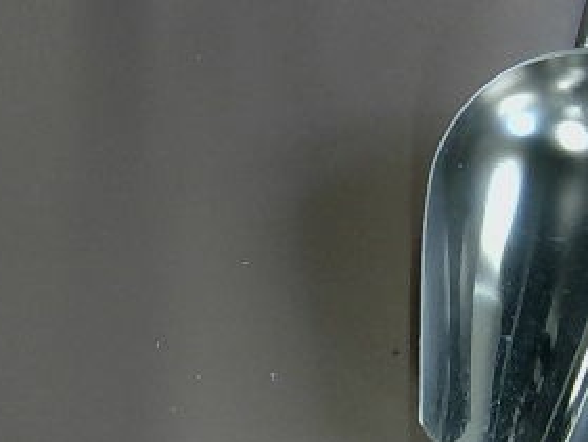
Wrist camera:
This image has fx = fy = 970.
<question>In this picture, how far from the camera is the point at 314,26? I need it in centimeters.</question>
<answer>Roughly 35.9 cm.</answer>
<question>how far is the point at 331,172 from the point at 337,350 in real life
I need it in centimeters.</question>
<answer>Roughly 6.5 cm.</answer>
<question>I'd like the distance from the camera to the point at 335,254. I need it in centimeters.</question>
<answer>Roughly 35.4 cm.</answer>
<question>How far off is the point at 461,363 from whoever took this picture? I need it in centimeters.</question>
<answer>Roughly 33.9 cm.</answer>
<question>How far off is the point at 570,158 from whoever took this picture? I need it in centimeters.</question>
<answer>Roughly 33.0 cm.</answer>
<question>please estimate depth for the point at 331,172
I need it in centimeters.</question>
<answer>Roughly 35.6 cm.</answer>
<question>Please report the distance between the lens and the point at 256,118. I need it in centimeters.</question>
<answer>Roughly 35.6 cm.</answer>
